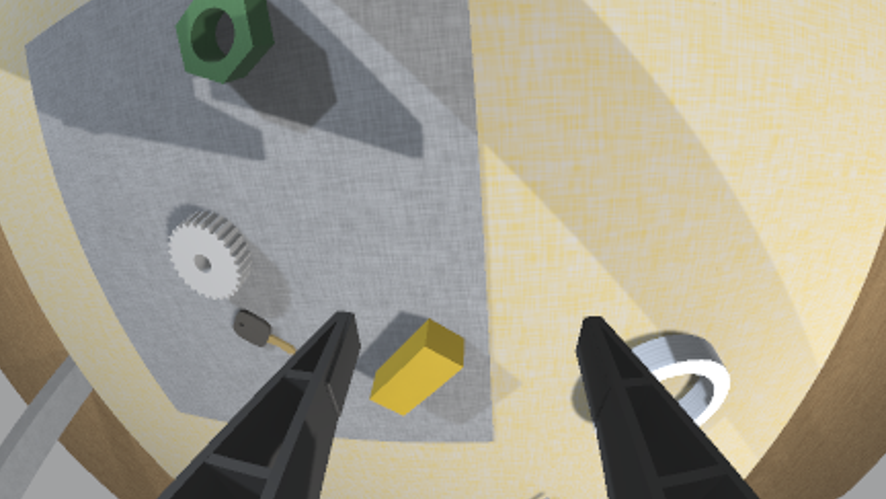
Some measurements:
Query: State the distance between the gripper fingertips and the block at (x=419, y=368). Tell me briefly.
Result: The block at (x=419, y=368) sits 11.4 centimetres from the gripper's fingertips.
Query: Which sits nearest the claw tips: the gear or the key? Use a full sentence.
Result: Of the gear and the key, the fingers are closer to the gear.
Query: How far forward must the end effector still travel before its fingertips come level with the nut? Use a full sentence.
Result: The approach depth from the fingertips to the nut is about 8.2 centimetres.
